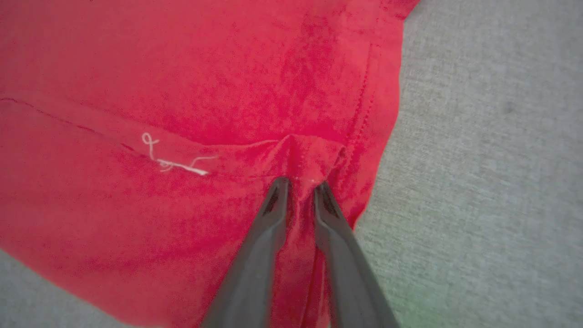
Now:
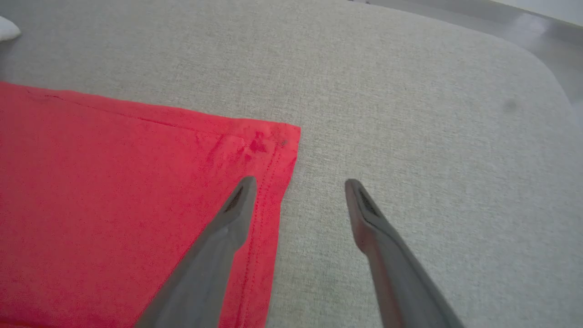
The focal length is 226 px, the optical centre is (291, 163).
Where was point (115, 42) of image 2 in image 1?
out of view
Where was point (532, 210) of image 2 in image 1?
out of view
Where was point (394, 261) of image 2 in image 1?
on the gripper
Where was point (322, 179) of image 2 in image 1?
[495, 221]
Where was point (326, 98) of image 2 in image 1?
[500, 68]
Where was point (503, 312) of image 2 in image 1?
out of view
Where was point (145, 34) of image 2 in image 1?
out of view
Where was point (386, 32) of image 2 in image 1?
out of view
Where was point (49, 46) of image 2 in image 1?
out of view
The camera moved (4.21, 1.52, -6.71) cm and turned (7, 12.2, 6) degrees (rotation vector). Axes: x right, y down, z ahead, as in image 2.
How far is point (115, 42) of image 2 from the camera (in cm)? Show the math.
Same point in image 1: out of view, so can't triangulate
Depth ≈ 20.7 cm
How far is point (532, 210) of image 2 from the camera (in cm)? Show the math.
Same point in image 1: out of view, so can't triangulate
Depth ≈ 17.7 cm
